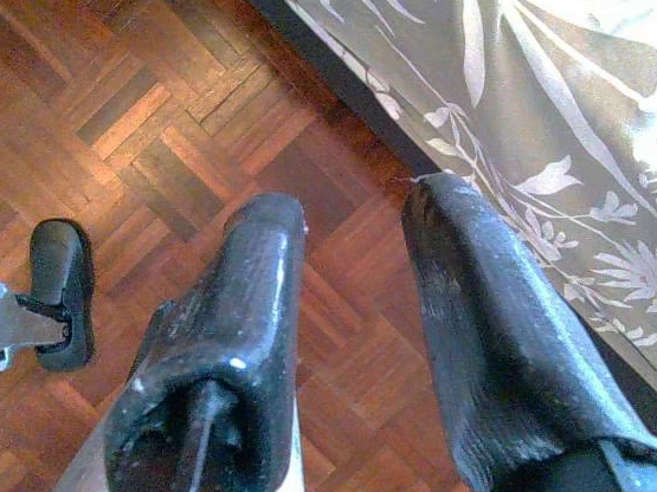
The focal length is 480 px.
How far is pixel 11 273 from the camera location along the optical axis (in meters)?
0.647

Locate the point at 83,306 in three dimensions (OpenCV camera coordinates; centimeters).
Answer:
(-32.7, 8.2, 63.8)

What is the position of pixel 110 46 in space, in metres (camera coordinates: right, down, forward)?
(-0.283, -0.259, 0.625)

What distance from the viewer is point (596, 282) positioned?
1.327 ft

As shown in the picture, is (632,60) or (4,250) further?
(4,250)

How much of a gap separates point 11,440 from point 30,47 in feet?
1.739

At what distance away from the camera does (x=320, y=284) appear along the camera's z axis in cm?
67.7

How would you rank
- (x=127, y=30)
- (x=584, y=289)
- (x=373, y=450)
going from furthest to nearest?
(x=373, y=450)
(x=127, y=30)
(x=584, y=289)

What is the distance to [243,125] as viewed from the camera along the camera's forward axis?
2.114 ft

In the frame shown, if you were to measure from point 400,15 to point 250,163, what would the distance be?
0.365 metres

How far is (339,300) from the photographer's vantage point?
0.681 meters

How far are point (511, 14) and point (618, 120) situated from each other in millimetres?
85

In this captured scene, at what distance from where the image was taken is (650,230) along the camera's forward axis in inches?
11.91

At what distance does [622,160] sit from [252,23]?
1.676 ft

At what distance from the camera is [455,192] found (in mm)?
80

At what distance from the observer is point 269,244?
0.230ft

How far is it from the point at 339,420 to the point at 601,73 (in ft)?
1.941

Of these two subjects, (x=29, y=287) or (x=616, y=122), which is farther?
(x=29, y=287)

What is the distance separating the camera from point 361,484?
2.360 ft

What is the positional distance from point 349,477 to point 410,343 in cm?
22.9

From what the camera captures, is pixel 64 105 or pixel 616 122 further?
pixel 64 105

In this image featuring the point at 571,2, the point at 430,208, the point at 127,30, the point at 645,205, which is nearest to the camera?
the point at 430,208

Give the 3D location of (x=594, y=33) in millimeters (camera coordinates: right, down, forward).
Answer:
(141, -113, 246)
